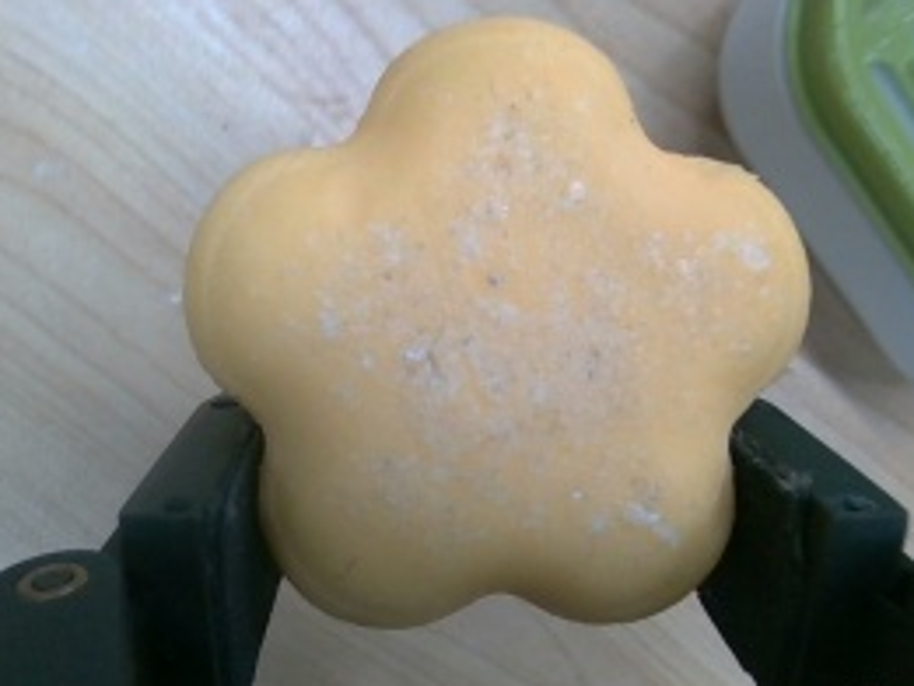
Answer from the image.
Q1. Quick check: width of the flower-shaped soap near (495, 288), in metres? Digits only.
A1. 0.063

